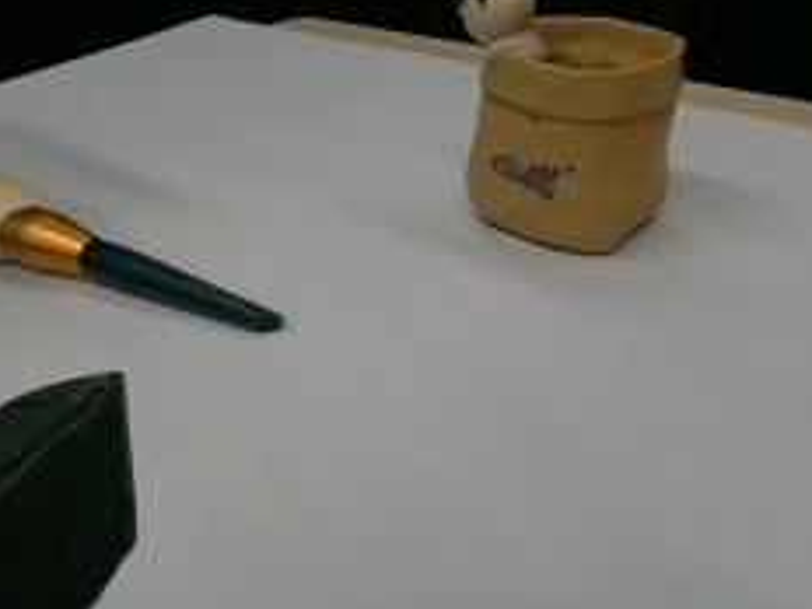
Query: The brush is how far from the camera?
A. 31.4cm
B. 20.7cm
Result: A
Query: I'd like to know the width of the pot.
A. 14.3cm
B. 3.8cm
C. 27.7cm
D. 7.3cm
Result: D
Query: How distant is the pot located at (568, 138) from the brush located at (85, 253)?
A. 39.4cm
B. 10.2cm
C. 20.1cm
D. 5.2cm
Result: C
